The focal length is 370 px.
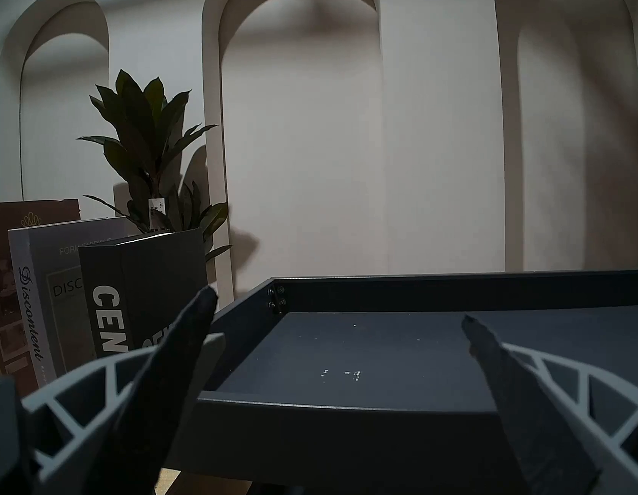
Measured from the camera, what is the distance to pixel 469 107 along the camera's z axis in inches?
57.27

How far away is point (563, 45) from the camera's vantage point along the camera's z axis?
4.997 feet

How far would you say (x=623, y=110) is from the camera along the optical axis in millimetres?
1512

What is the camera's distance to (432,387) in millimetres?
337

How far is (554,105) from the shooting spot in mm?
1569

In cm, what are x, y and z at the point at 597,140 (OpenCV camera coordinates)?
(132.6, -51.1, 155.4)

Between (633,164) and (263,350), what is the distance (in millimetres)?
1996

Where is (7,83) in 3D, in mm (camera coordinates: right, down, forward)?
(-1777, -915, 1824)

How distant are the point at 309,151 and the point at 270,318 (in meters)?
1.347

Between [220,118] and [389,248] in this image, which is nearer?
[389,248]

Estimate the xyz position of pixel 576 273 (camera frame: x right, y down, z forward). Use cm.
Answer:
(36.2, 3.8, 47.9)

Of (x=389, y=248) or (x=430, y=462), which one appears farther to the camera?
(x=389, y=248)

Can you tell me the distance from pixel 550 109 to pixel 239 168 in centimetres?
152.8

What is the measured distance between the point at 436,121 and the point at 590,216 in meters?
0.907

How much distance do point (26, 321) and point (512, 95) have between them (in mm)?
1897

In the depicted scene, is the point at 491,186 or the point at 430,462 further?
the point at 491,186

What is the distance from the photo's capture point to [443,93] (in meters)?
1.463

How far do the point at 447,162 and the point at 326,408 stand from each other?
1.461 metres

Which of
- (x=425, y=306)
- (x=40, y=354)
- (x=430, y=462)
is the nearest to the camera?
(x=430, y=462)

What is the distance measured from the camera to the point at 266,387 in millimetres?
363

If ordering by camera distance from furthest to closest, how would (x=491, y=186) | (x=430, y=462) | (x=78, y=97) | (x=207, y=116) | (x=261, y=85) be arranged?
(x=78, y=97) > (x=261, y=85) > (x=207, y=116) > (x=491, y=186) > (x=430, y=462)

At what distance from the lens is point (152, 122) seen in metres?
1.403

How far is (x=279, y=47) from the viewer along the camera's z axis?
1.722 meters
